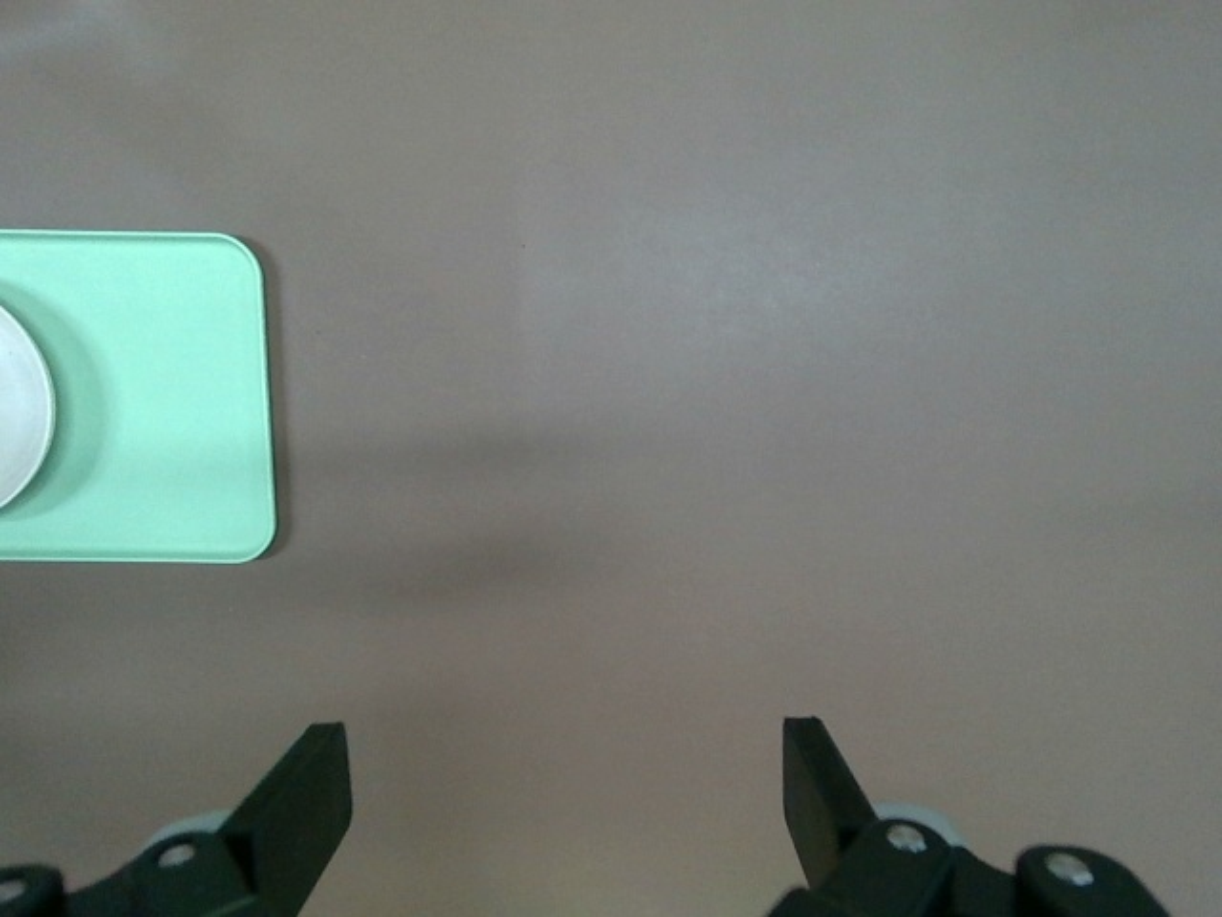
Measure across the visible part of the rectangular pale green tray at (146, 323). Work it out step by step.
True size ≈ 26.8 cm
Opposite edges: (137, 234), (137, 560)
Size in pixels = 560 - 234 = 326 px
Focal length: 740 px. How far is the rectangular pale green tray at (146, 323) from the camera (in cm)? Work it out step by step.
Distance from the camera = focal length × true size / size in pixels = 740 × 26.8 / 326 = 60.8 cm
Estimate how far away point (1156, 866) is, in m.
0.662
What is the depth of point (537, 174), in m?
0.572
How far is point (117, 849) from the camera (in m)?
0.663
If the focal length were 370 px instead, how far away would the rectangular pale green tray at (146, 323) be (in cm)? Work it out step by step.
Distance from the camera = focal length × true size / size in pixels = 370 × 26.8 / 326 = 30.4 cm
